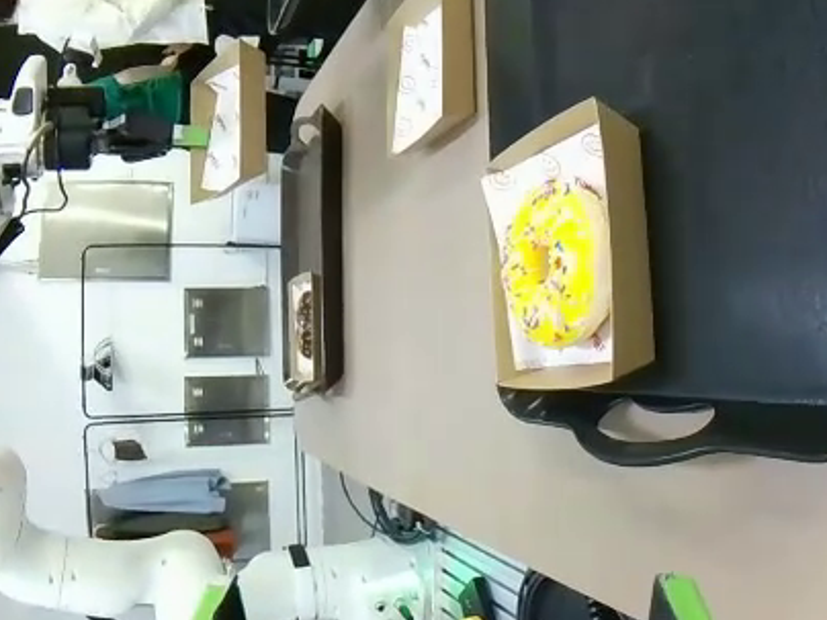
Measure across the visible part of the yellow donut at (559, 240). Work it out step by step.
Actual size ≈ 9.4 cm
Edge pixels: (556, 181), (556, 346)
Apparent size = 346 − 181 = 165 px
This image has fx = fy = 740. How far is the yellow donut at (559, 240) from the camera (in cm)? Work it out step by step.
Distance from the camera = focal length × actual size / apparent size = 740 × 9.4 / 165 = 42.2 cm
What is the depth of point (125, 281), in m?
4.193
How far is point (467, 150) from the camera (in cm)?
58.4
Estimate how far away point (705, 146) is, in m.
0.328
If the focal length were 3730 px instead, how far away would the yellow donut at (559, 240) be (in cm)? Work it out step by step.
Distance from the camera = focal length × actual size / apparent size = 3730 × 9.4 / 165 = 212.5 cm
